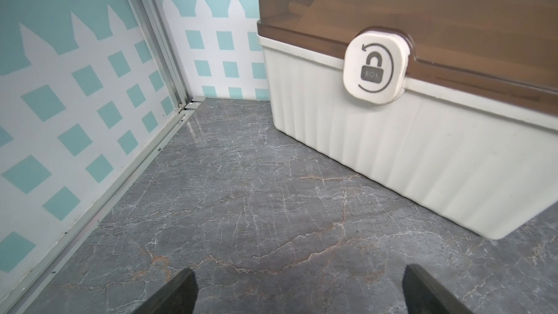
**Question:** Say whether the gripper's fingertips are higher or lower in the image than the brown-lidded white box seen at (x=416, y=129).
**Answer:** lower

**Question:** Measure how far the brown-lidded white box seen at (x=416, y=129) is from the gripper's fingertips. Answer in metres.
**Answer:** 0.157 metres

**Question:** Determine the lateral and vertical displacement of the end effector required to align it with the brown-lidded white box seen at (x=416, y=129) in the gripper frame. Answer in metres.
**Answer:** right 0.104 metres, up 0.032 metres

